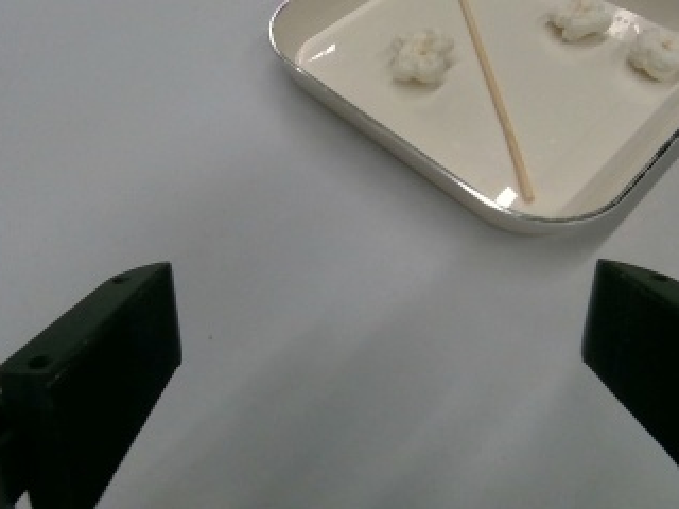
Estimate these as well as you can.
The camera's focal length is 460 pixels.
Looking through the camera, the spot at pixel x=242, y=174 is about 17.3 cm away.
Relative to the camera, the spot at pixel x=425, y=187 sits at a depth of 16.7 cm.
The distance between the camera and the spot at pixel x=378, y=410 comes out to 13.0 cm.
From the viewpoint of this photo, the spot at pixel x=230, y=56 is 20.6 cm away.
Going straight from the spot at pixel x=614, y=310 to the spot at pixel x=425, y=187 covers 9.1 cm.
